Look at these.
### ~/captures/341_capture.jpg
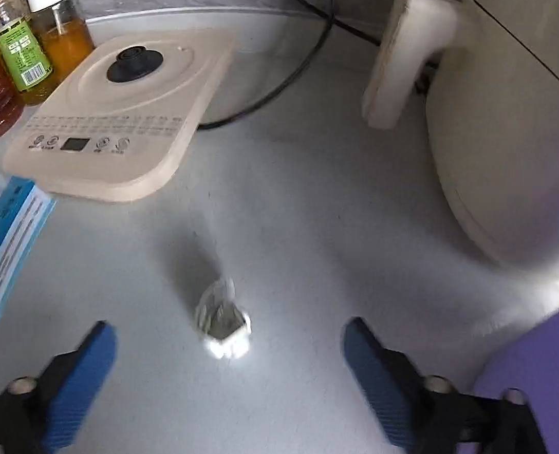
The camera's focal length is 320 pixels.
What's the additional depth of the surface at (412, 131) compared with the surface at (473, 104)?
3.7 inches.
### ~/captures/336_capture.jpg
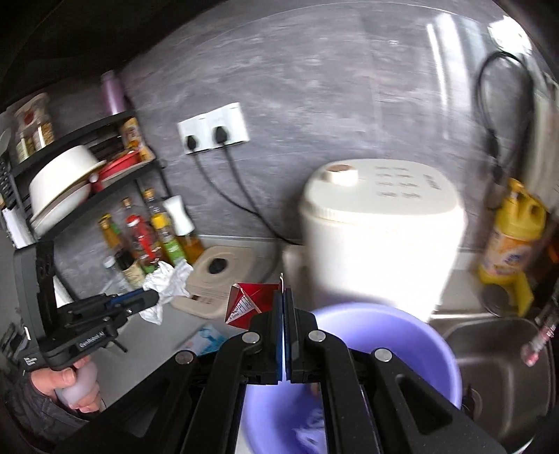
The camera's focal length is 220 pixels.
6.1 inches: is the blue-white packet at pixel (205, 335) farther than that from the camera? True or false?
True.
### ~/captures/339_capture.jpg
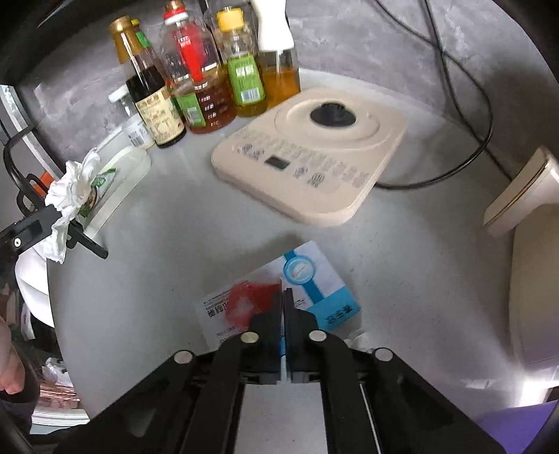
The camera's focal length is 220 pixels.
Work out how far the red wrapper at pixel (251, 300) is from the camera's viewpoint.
5.5 inches.
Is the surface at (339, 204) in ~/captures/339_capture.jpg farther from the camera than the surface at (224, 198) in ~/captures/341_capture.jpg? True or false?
False.
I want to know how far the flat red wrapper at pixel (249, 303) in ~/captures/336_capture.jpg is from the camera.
5.4 inches.
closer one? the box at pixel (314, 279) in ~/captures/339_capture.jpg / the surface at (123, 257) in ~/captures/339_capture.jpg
The box at pixel (314, 279) in ~/captures/339_capture.jpg.
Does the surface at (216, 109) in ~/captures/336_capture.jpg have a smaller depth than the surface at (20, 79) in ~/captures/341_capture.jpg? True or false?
False.
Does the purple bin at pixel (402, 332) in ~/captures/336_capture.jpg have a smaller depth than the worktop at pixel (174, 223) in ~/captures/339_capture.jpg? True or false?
True.
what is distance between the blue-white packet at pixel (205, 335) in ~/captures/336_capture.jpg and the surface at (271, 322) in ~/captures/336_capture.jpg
13.7 inches.
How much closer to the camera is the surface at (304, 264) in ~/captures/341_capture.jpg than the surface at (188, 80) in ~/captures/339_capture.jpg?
1.3 inches.
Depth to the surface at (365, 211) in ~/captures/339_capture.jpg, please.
7.4 inches.
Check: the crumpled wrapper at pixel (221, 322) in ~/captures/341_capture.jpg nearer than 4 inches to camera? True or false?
False.
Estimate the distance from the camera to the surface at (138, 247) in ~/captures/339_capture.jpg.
8.1 inches.
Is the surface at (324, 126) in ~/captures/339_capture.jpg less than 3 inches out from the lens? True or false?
False.
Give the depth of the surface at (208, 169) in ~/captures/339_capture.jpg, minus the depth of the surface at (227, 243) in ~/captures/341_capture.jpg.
2.3 inches.
